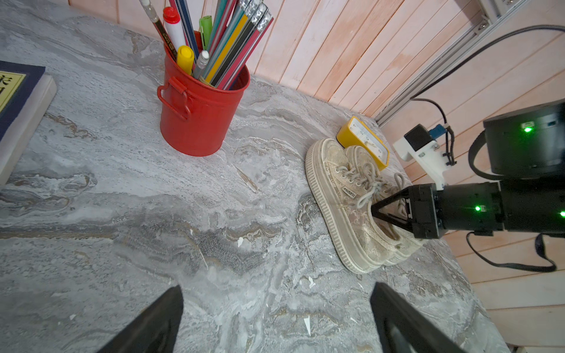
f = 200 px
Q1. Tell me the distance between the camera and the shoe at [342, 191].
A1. Around 0.357 m

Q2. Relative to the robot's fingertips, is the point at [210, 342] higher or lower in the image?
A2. Lower

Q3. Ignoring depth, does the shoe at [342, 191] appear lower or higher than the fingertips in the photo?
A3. Higher

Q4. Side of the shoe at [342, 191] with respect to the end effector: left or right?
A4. Right

